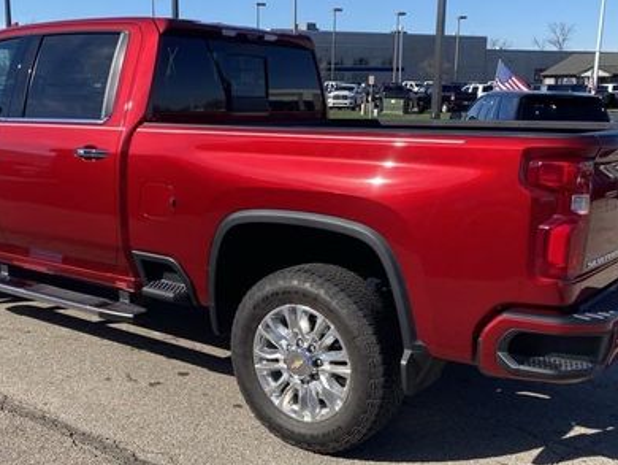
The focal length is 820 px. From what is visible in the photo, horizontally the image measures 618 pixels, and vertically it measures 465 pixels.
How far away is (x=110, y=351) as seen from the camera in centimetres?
517

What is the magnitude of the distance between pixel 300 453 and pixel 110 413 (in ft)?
3.50

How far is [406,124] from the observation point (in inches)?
210

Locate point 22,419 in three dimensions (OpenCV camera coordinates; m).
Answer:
(-1.46, 0.95, 4.06)

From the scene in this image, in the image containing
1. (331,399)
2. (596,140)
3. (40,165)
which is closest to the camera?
(596,140)

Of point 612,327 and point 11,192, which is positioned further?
point 11,192

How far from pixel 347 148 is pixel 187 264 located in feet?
3.81

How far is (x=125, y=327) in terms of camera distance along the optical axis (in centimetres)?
567

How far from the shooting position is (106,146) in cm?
435

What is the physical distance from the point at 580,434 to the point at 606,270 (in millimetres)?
1097

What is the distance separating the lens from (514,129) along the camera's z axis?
4.56 metres

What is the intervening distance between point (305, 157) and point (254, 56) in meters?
1.92

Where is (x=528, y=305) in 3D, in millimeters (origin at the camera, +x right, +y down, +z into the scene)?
(849, 284, 3209)

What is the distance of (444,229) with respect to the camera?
10.7 ft

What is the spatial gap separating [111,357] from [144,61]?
6.05 ft

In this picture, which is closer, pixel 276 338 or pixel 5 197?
pixel 276 338

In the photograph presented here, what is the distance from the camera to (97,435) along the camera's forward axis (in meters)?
3.91

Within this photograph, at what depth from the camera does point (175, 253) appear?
4.21m

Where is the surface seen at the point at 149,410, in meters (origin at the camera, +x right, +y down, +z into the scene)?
(-0.84, 0.94, 4.24)

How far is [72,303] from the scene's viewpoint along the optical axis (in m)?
4.60

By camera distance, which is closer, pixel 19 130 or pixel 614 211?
pixel 614 211

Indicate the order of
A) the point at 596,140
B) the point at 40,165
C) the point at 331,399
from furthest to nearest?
the point at 40,165 > the point at 331,399 > the point at 596,140

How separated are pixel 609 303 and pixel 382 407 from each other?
104cm
